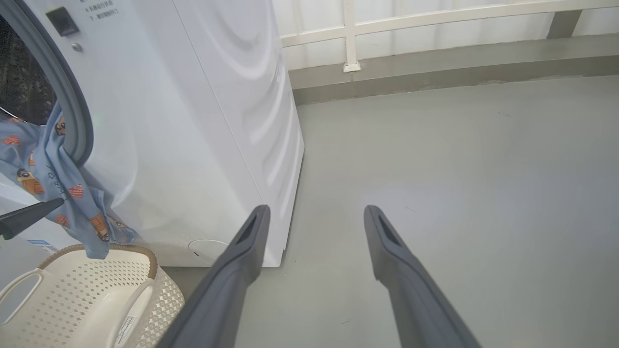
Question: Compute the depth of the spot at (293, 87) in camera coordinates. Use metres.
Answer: Measured from the camera, the spot at (293, 87) is 0.884 m away.

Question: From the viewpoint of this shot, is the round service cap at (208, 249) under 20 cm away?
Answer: Nope.

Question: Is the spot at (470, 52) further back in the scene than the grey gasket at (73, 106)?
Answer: Yep.

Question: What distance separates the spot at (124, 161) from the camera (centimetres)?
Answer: The spot at (124, 161) appears at a camera distance of 29.9 cm.

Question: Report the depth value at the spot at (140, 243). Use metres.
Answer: In camera coordinates, the spot at (140, 243) has a depth of 0.421 m.

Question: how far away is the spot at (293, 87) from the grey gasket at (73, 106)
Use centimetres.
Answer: The vector from the grey gasket at (73, 106) to the spot at (293, 87) has a length of 70.9 cm.

